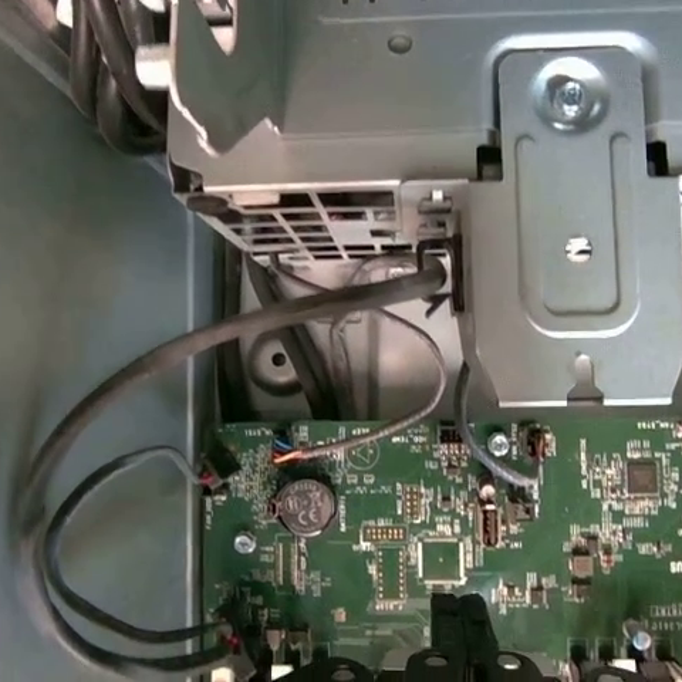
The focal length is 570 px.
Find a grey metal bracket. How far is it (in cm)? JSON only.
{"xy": [573, 240], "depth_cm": 12.9}
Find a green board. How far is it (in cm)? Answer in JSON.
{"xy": [610, 546], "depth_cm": 20.4}
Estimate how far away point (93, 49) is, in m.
0.12
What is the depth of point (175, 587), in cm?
19.3
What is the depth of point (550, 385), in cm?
12.8
